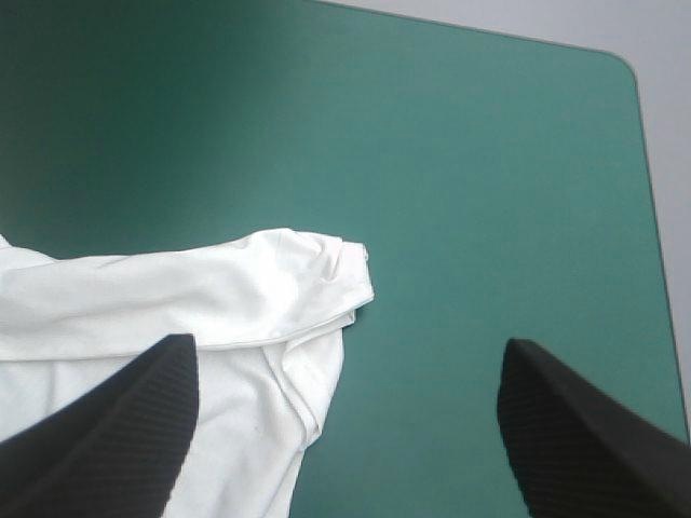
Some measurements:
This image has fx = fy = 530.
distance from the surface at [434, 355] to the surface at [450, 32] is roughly 33 cm
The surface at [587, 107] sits 54 cm from the camera.
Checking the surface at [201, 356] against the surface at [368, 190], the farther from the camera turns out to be the surface at [368, 190].
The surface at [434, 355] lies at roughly 42 cm from the camera.
